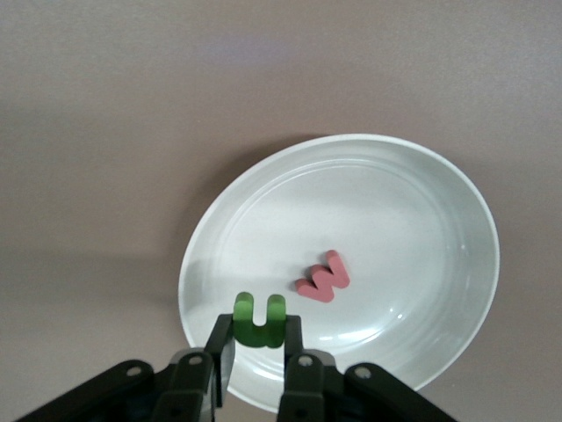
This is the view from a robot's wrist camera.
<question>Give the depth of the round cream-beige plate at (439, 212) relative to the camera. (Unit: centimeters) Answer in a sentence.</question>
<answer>Seen from the camera, the round cream-beige plate at (439, 212) lies at a depth of 21.1 centimeters.</answer>
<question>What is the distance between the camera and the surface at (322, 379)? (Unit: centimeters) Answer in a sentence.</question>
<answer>The camera is separated from the surface at (322, 379) by 10.9 centimeters.</answer>
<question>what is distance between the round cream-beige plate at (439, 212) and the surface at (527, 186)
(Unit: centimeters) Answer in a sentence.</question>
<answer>The real-world distance between the round cream-beige plate at (439, 212) and the surface at (527, 186) is approximately 6.7 centimeters.</answer>
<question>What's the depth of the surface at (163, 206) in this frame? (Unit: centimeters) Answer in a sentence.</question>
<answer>The surface at (163, 206) is at a depth of 20.1 centimeters.</answer>
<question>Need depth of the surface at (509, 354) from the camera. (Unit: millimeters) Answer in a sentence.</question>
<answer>Looking through the camera, the surface at (509, 354) is about 270 millimeters away.</answer>
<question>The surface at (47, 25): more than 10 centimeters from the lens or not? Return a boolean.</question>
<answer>True</answer>
